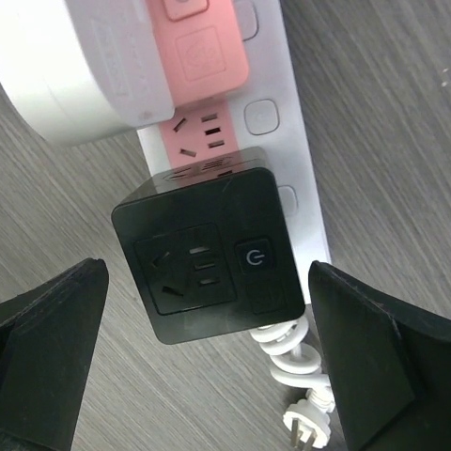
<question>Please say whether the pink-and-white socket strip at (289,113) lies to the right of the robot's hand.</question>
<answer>yes</answer>
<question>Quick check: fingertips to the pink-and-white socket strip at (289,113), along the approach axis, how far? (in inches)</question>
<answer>2.7</answer>
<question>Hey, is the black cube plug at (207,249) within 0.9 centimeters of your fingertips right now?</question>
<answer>no</answer>
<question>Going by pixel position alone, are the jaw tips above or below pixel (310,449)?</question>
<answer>above</answer>
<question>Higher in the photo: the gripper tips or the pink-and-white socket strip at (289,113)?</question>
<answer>the pink-and-white socket strip at (289,113)</answer>
